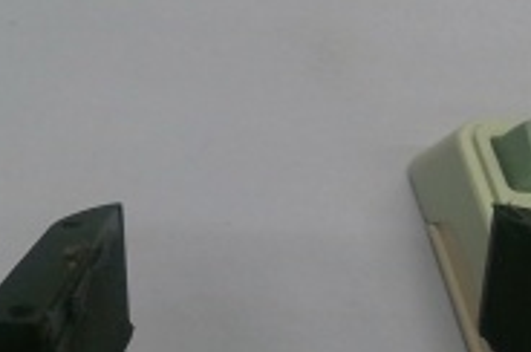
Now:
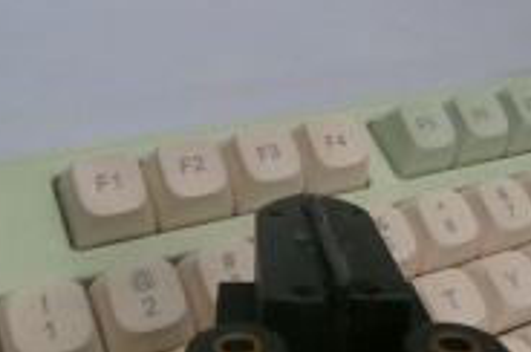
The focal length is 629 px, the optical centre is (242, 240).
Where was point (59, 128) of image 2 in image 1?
out of view
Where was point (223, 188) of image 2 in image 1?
out of view
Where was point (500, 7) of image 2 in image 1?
out of view
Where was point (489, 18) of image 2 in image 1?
out of view
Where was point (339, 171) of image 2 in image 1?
out of view
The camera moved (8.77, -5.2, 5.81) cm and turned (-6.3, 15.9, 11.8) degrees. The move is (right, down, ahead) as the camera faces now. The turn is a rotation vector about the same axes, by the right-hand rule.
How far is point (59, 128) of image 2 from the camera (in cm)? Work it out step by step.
Match in image 1: out of view, so can't triangulate
Depth by eye ≈ 19.1 cm
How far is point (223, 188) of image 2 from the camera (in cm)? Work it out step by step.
Match in image 1: out of view, so can't triangulate
Depth by eye ≈ 14.0 cm
